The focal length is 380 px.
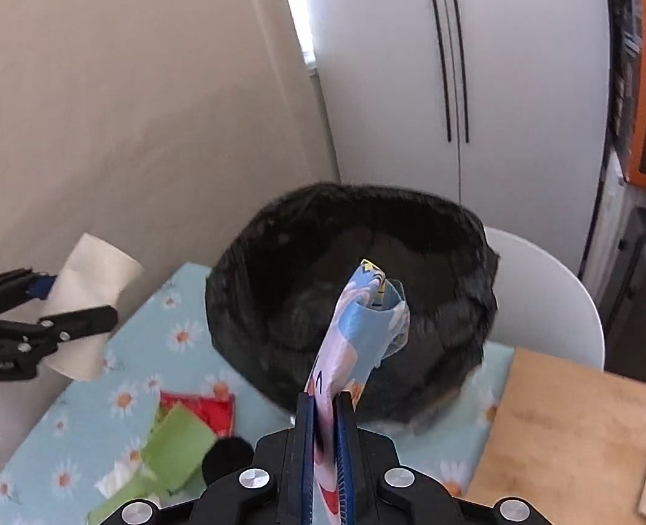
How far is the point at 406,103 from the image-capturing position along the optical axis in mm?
1208

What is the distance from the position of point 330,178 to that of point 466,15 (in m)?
0.816

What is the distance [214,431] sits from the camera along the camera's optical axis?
39.5cm

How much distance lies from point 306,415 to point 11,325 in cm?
19.2

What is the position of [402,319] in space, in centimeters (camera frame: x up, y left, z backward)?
(-1.7, -2.5, -11.5)

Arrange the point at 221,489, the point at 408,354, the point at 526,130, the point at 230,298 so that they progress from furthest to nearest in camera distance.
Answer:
the point at 526,130
the point at 230,298
the point at 408,354
the point at 221,489

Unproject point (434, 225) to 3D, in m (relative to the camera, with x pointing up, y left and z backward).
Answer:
(0.040, -0.115, -0.380)

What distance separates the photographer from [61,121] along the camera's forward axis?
0.479 metres

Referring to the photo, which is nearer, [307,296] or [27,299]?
[27,299]

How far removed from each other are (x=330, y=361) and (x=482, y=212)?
4.454 feet

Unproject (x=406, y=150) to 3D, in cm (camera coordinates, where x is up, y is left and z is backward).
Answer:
(41.5, -30.3, -132.7)

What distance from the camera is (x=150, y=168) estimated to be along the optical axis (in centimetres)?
64.8

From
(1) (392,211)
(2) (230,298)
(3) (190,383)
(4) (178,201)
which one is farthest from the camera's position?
(4) (178,201)

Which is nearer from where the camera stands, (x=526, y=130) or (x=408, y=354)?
(x=408, y=354)

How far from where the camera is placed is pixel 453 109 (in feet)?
3.726

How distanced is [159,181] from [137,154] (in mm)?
74

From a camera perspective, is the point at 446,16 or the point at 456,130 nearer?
the point at 446,16

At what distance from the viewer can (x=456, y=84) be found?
1.074m

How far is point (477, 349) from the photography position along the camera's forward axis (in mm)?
214

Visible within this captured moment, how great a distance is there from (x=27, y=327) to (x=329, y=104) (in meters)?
1.363

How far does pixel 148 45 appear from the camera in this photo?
0.586 metres

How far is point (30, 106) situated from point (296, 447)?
25.15 inches

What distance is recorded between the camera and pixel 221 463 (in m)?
0.299
